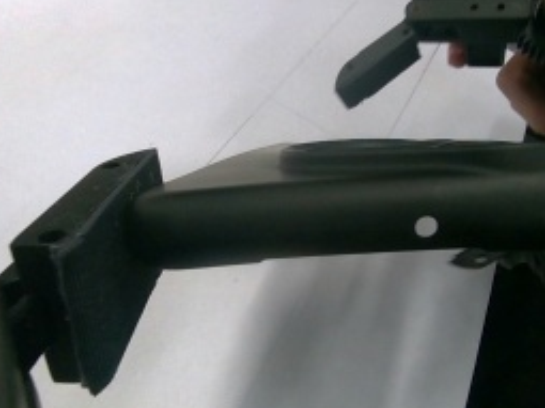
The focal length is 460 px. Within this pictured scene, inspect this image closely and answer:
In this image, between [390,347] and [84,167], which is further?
[84,167]

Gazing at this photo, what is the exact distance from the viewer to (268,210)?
0.081 meters

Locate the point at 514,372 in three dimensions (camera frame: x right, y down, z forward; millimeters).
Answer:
(146, 102, 264)

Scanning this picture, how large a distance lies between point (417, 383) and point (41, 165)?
0.243 m

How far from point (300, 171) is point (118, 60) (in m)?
0.286

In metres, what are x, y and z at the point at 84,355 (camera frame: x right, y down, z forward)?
(-0.031, 0.025, 0.078)

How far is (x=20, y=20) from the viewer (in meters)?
0.335

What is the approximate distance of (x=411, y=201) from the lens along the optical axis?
0.248 ft

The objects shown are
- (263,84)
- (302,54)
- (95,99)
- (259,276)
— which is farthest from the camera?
(302,54)

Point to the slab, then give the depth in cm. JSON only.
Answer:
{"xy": [379, 206], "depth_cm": 7.7}

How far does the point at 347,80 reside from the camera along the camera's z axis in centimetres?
20.3

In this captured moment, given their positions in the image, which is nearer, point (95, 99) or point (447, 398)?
point (447, 398)

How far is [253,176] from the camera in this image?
91 millimetres

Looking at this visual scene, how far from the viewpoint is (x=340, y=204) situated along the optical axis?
78 millimetres

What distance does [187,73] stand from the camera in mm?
344

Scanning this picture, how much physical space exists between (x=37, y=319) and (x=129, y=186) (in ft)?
0.095

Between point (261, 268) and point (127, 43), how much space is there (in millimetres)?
198

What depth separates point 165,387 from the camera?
218mm
